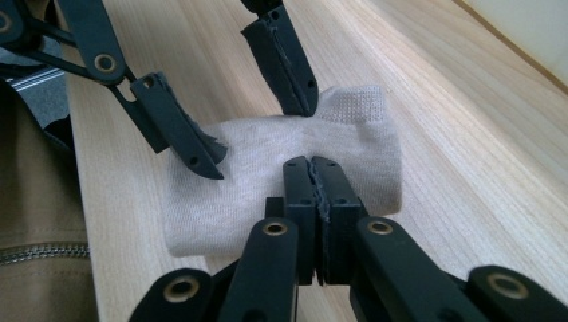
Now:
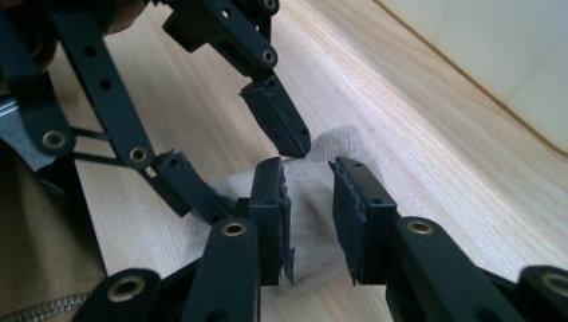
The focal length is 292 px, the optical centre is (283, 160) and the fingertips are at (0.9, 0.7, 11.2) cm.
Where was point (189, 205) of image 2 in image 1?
[166, 140]
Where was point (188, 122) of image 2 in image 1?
[189, 72]
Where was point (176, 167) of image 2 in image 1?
[152, 87]
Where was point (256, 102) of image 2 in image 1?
[259, 42]
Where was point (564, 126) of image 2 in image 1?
out of view
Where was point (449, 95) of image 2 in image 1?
[483, 61]
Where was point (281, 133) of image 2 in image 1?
[284, 82]
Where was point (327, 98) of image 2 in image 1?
[342, 56]
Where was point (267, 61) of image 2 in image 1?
out of view
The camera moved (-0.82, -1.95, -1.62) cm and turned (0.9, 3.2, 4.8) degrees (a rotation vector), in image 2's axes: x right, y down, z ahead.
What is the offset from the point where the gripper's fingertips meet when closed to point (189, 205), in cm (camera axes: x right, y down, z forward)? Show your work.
Match in image 1: (166, 140)
Lens distortion: small
Without the rotation = (166, 140) rotated by (-0.9, -3.2, -4.8) degrees = (146, 155)
Shift in y = 155 - 205 = -50 px
Pixels from centre = 155 - 160 = -5 px
Depth = (focal length * move down - pixels from centre * move ahead) / shift = (292 * (-1.95) - (-5) * (-1.62)) / (-50) = (-569.4 - 8.1) / (-50) = -577.5 / (-50) = 11.6 cm
Right of the camera = (x - centre x) * depth / focal length = (189 - 283) * 11.6 / 292 = -3.7 cm
Down from the camera = (y - centre y) * depth / focal length = (205 - 160) * 11.6 / 292 = 1.8 cm
From the fingertips = (right, down, depth) - fingertips = (-3.7, 1.8, 11.6) - (0.9, 0.7, 11.2) = (-4.6, 1.1, 0.4) cm
Between the fingers? maybe
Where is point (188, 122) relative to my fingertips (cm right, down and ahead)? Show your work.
Match in image 1: (189, 72)
Lens distortion: small
Without the rotation = (189, 72) rotated by (-0.9, -3.2, -4.8) degrees = (164, 84)
Shift in y = 84 - 122 = -38 px
Pixels from centre = 84 - 160 = -76 px
Depth = (focal length * move down - pixels from centre * move ahead) / shift = (292 * (-1.95) - (-76) * (-1.62)) / (-38) = (-569.4 - 123.12) / (-38) = -692.52 / (-38) = 18.2 cm
Right of the camera = (x - centre x) * depth / focal length = (188 - 283) * 18.2 / 292 = -5.9 cm
Down from the camera = (y - centre y) * depth / focal length = (122 - 160) * 18.2 / 292 = -2.4 cm
From the fingertips = (right, down, depth) - fingertips = (-5.9, -2.4, 18.2) - (0.9, 0.7, 11.2) = (-6.8, -3.1, 7.0) cm
Between the fingers? no
